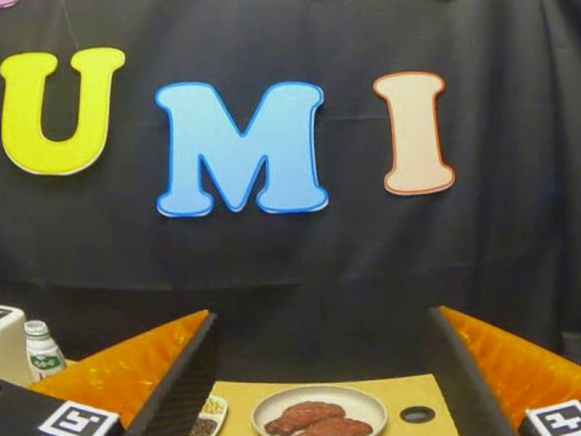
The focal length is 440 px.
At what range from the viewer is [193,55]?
0.83m

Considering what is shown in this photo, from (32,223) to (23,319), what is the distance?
27.9 centimetres

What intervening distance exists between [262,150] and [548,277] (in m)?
0.72

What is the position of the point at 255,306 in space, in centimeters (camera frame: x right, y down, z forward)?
(-7.4, 21.4, 89.7)

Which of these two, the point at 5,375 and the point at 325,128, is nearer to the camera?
the point at 5,375

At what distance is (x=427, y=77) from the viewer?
2.884 ft

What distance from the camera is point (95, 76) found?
80.5cm

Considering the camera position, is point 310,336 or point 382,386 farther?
point 310,336

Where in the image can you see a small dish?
[212, 414]

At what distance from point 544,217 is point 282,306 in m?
0.62

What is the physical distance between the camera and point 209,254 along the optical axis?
0.88 m

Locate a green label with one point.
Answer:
(43, 350)

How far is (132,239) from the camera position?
0.85 m

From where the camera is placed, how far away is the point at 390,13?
865 millimetres

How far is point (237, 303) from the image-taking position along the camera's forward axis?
89.2 centimetres

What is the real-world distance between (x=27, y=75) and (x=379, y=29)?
80.4cm

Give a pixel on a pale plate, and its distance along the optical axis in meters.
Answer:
[321,419], 0.610 meters

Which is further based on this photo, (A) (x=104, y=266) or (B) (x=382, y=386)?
(A) (x=104, y=266)

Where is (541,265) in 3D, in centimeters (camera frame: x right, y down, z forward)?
(56.8, 14.8, 88.3)

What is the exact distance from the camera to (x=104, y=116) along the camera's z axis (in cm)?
81.6
